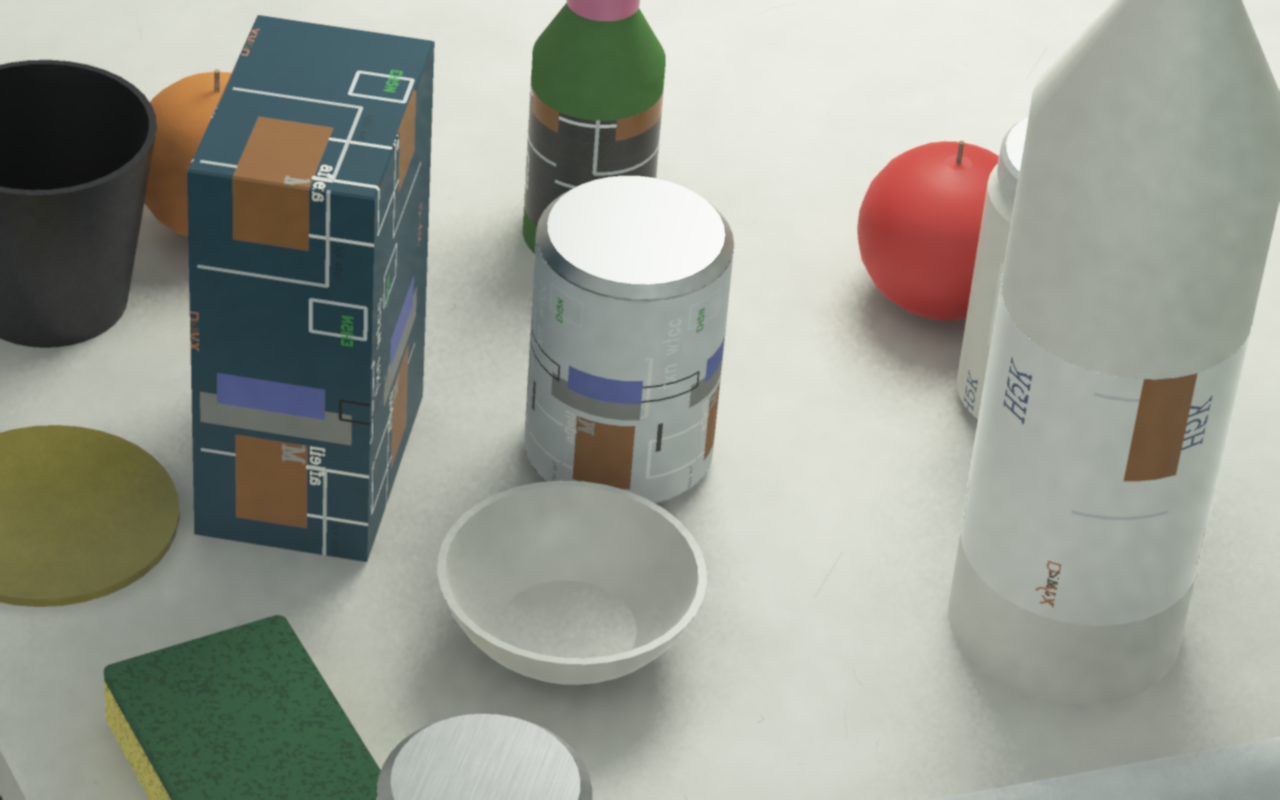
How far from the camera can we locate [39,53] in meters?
1.586

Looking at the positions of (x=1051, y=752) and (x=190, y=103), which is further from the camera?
(x=190, y=103)

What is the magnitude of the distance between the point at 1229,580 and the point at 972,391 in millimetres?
129

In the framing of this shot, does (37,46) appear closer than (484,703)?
No

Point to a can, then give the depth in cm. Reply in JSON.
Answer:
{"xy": [627, 336], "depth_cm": 131.9}

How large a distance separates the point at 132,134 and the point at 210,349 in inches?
6.65

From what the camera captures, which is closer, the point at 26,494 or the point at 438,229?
the point at 26,494

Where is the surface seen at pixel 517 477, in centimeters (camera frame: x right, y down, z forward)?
(-4.7, 3.0, 138.9)

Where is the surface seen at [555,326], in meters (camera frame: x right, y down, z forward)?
(-0.031, -0.027, 1.333)

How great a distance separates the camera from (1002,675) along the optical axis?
131.6cm

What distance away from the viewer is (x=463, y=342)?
1450mm

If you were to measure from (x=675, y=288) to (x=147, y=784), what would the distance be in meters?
0.262

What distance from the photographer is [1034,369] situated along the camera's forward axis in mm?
1230

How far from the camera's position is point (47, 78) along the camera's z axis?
1435 millimetres

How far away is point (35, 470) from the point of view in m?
1.368

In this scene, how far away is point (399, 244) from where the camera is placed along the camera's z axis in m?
1.304

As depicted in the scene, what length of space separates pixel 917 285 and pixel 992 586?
0.188m

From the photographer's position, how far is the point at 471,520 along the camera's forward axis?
132.1 cm
